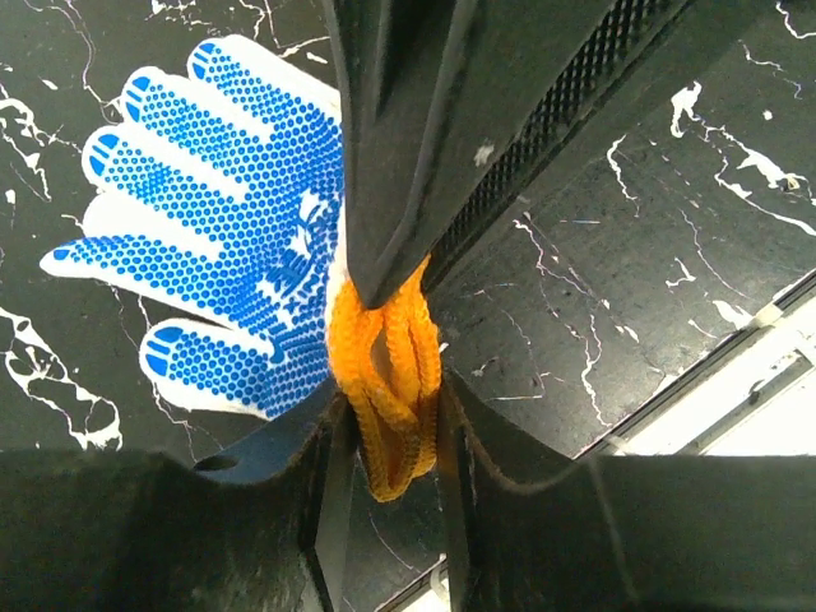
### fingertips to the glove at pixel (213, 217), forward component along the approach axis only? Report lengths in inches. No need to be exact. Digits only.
3

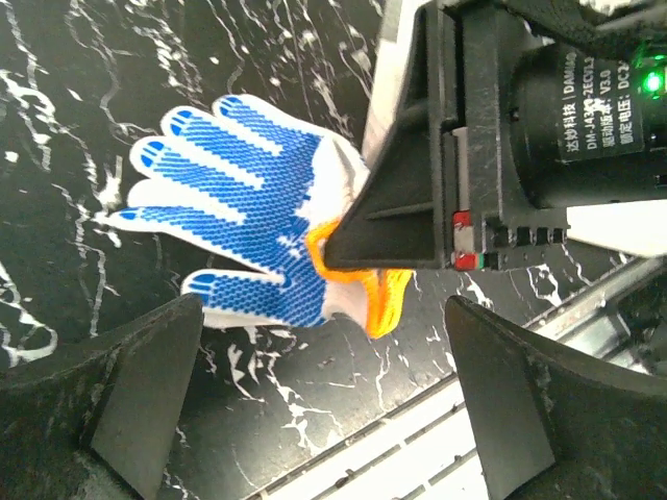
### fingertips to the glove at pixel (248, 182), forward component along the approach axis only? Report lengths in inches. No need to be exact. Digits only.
5

